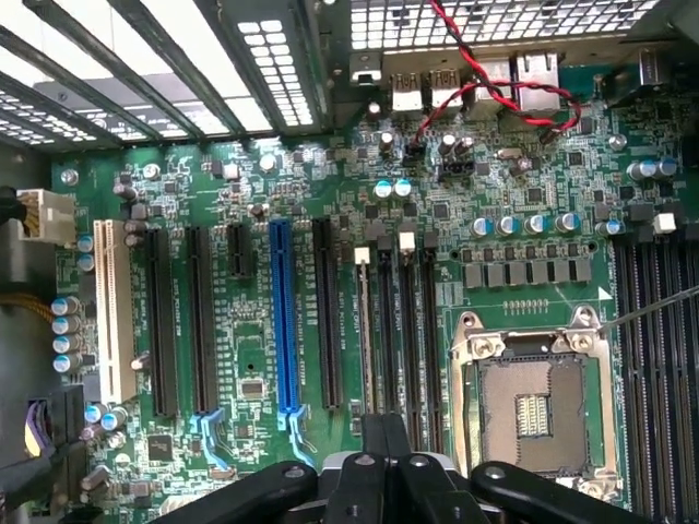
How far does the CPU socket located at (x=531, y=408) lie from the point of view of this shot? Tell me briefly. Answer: Estimated at 20.6cm.
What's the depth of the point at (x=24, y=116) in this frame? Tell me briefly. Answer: About 17.2cm from the camera.
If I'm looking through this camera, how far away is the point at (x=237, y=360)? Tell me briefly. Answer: 21.1cm from the camera.
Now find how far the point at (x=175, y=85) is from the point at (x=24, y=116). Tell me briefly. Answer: Roughly 6.9cm.
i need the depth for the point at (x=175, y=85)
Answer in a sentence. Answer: Its depth is about 15.7cm.
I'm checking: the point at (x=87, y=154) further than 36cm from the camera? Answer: no
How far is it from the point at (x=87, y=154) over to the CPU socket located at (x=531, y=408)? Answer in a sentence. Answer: I get 25.3cm.
